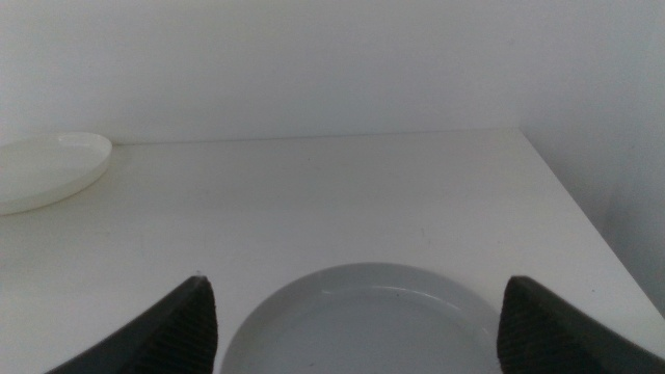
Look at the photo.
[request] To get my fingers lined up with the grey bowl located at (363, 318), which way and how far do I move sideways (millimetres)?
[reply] About 15 mm right, I think.
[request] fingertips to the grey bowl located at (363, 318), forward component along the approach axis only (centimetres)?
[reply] 18.9 cm ahead.
